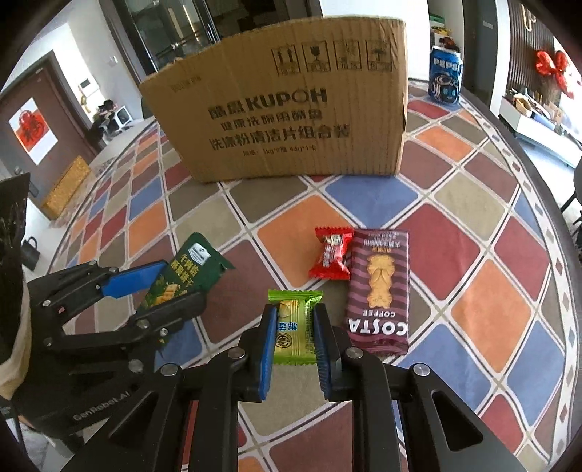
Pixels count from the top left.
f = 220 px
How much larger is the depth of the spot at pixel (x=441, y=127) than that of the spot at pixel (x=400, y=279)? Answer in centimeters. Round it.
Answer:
The spot at pixel (x=441, y=127) is 10 centimetres farther back.
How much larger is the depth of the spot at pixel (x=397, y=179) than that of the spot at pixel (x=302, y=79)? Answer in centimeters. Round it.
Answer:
The spot at pixel (x=397, y=179) is 7 centimetres farther back.
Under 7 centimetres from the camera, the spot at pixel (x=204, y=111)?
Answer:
No.
